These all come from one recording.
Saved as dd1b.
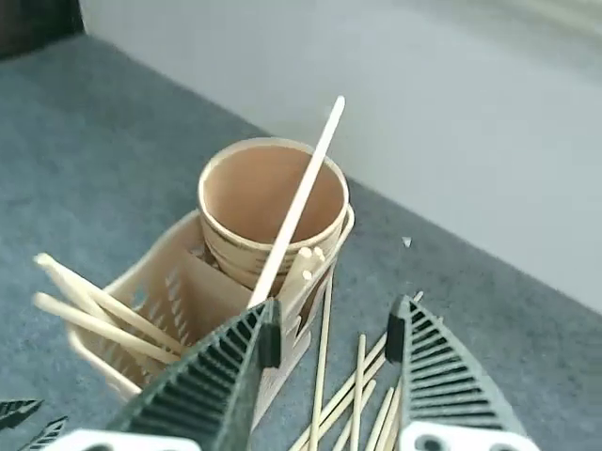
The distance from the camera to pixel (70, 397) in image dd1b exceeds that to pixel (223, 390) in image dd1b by 21.4 cm.
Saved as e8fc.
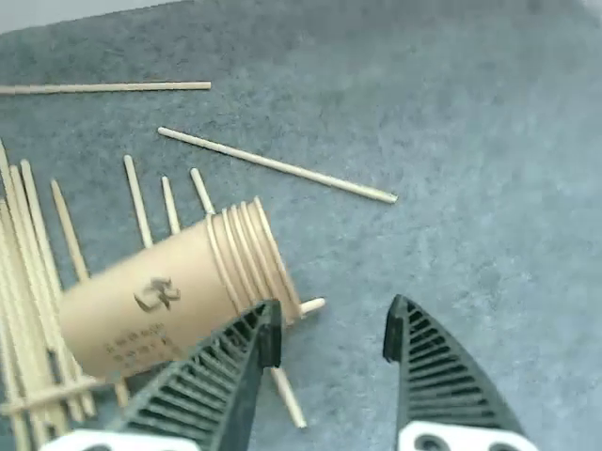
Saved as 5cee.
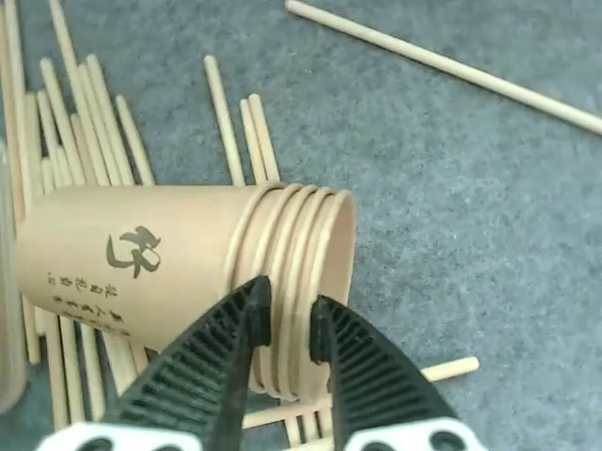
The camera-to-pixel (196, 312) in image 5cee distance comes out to 15.4 cm.
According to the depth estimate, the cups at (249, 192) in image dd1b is 24.6 cm from the camera.
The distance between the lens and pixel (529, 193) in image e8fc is 31.4 cm.
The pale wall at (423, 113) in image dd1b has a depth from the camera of 40.9 cm.
